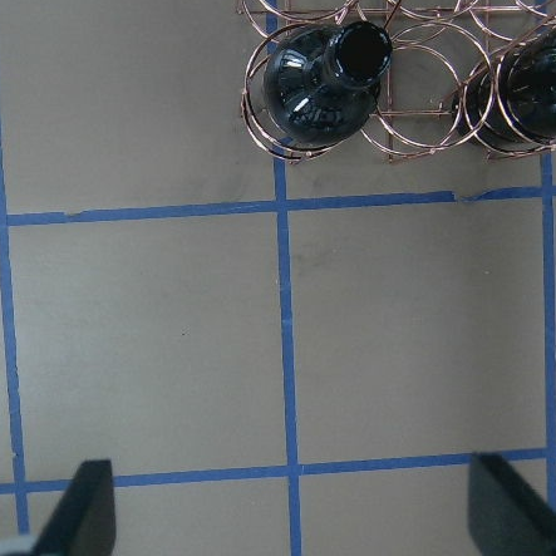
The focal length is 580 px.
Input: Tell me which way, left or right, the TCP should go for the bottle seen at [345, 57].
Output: right
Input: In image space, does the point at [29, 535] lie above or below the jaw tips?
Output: below
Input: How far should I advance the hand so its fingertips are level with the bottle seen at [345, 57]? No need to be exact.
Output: 11 cm
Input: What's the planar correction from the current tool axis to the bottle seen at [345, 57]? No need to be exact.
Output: 3 cm right, 13 cm up
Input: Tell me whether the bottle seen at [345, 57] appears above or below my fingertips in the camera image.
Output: above
